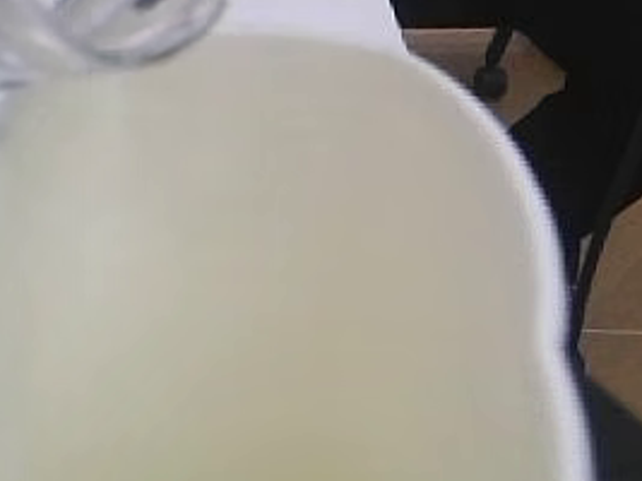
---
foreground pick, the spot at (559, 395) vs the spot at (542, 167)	The spot at (559, 395).
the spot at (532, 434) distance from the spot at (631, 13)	113.5 cm.
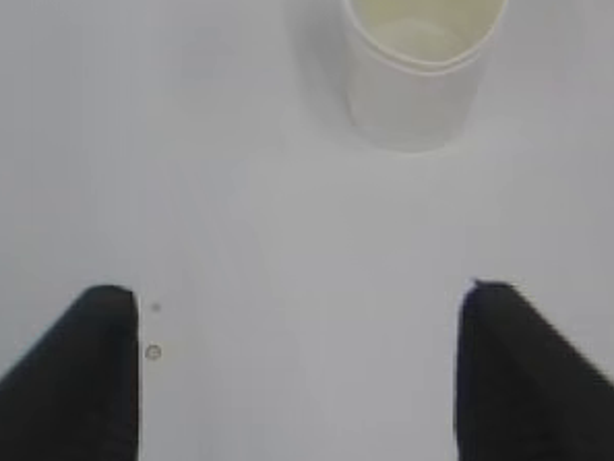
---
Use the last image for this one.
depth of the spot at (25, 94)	45.3 cm.
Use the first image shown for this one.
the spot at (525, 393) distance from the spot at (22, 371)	5.2 cm.
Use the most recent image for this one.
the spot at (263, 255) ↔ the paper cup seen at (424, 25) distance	12.0 cm.
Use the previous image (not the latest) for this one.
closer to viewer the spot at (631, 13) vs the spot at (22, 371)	The spot at (22, 371).
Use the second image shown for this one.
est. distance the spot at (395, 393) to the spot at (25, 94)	21.0 cm.
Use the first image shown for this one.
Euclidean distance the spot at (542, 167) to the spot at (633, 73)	15.0 cm.
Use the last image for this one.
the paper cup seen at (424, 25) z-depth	43.0 cm.
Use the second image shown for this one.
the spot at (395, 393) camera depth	39.6 cm.
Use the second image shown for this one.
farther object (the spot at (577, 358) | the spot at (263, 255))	The spot at (263, 255).
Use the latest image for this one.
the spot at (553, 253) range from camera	41.8 cm.
